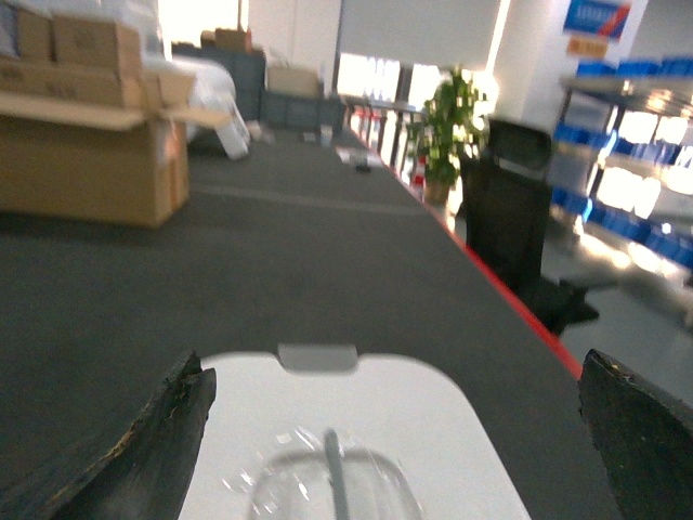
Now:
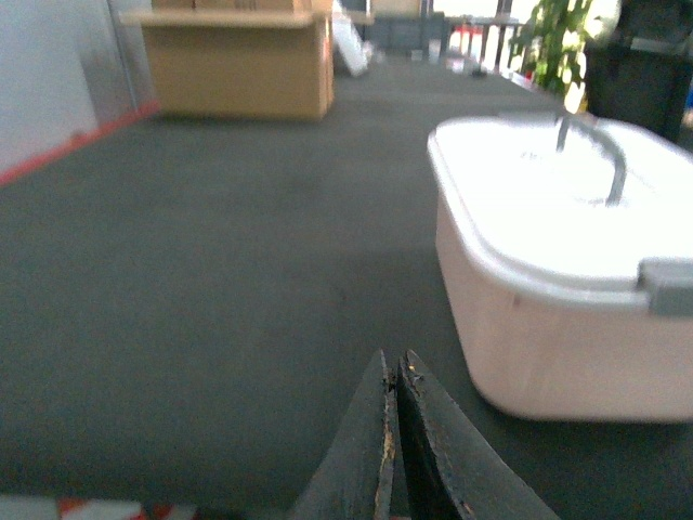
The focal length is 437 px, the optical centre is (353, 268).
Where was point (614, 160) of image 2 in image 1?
out of view
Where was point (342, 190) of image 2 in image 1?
[127, 364]
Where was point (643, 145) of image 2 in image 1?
[455, 425]
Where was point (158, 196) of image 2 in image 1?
out of view
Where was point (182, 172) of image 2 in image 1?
out of view
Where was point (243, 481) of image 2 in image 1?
out of view
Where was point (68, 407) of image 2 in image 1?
out of view
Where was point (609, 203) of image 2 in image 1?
out of view
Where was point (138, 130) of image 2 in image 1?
out of view
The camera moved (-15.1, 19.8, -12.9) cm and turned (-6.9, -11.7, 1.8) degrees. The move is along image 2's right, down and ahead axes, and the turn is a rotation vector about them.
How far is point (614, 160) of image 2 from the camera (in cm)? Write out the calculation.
Same point in image 1: out of view, so can't triangulate
Depth ~ 31.6 cm
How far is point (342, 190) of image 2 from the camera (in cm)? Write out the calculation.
Same point in image 1: (127, 364)
Lens distortion: small
With the camera's turn undone = (127, 364) rotated by (6.9, 11.7, -1.8) degrees = (236, 310)
Disparity in y = 310 - 190 = 120 px
Pixels from centre = 310 - 268 = 42 px
Depth = (focal length * move down - pixels from centre * move ahead) / disparity = (437 * 19.8 - 42 * (-12.9)) / 120 = (8652.6 - (-541.8)) / 120 = 9194.4 / 120 = 76.6 cm
